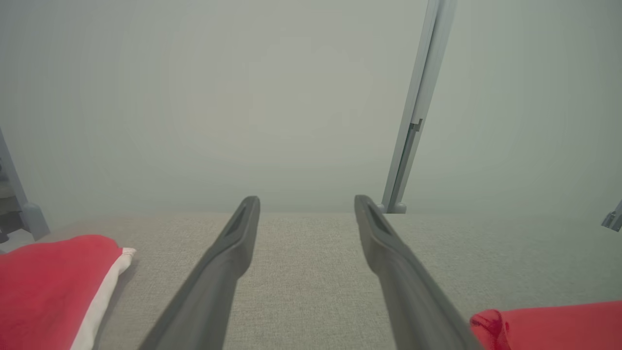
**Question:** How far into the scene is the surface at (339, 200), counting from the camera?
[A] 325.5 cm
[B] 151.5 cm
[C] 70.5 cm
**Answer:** [C] 70.5 cm

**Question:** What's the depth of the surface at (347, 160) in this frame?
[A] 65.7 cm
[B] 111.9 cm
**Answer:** [A] 65.7 cm

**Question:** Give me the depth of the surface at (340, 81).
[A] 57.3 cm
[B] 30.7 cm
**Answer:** [A] 57.3 cm

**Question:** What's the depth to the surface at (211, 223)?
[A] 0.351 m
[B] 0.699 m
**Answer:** [A] 0.351 m

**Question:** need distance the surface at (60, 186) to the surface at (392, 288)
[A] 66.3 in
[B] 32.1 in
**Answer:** [B] 32.1 in

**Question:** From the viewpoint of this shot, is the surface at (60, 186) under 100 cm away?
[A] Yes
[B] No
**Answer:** [A] Yes

